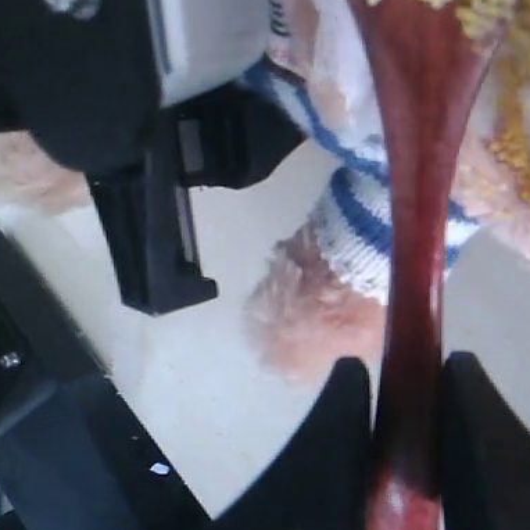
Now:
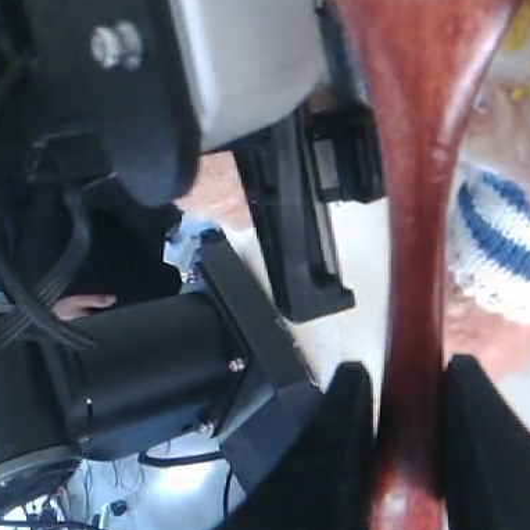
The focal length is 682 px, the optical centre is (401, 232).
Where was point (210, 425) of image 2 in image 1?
out of view
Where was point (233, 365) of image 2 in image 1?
[6, 360]
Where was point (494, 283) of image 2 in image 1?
[371, 269]
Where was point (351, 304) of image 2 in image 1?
[214, 294]
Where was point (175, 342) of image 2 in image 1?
out of view
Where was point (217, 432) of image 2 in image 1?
out of view
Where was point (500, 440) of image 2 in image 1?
on the gripper
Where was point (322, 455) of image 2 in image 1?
on the gripper
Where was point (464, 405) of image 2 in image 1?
on the gripper
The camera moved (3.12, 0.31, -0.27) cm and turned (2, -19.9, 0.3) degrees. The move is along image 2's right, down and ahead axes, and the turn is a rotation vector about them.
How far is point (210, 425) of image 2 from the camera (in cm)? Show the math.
In image 1: out of view, so can't triangulate
Depth ≈ 50.4 cm
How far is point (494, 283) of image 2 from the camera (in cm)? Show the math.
In image 1: (371, 269)
Lens distortion: small
With the camera's turn undone = (371, 269) rotated by (-2, 19.9, -0.3) degrees = (615, 295)
Shift in x = 615 - 494 = 121 px
Pixels from centre = 615 - 401 = 214 px
Depth = (focal length × move right - pixels from centre × move ahead) / shift = (682 × 3.12 - 214 × (-0.27)) / 121 = (2127.84 - (-57.78)) / 121 = 2185.62 / 121 = 18.1 cm
